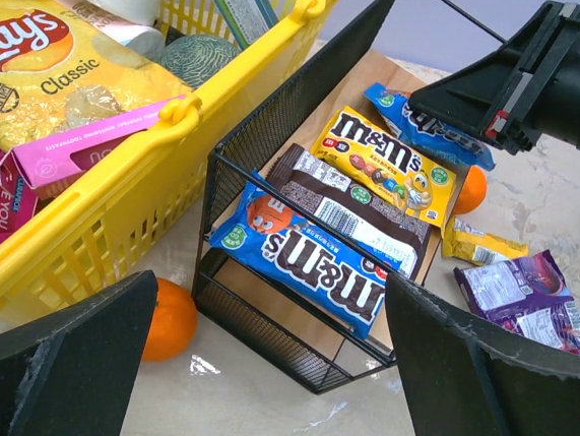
Q1. Range to the orange at column 171, row 318?
a: 28 inches
b: 13 inches
A1. b

Q2. farther from camera: the surface at column 259, row 95 or the surface at column 209, row 19?
a: the surface at column 209, row 19
b: the surface at column 259, row 95
A2. a

Q3. Looking at this photo, is the surface at column 478, row 288 or the surface at column 512, row 105 farther from where the picture was taken?
a: the surface at column 478, row 288
b: the surface at column 512, row 105
A3. a

Q4. Camera-to-surface at column 274, row 10 range?
a: 11 inches
b: 28 inches
c: 18 inches
d: 45 inches
A4. c

Q5. Which one is more in the foreground, the surface at column 242, row 203 or the surface at column 31, row 209?
a: the surface at column 31, row 209
b: the surface at column 242, row 203
A5. b

Q6. If you stretched a string from the surface at column 242, row 203 straight to the orange at column 171, row 318, how long would it be?
a: 3 inches
b: 5 inches
c: 1 inch
A6. b

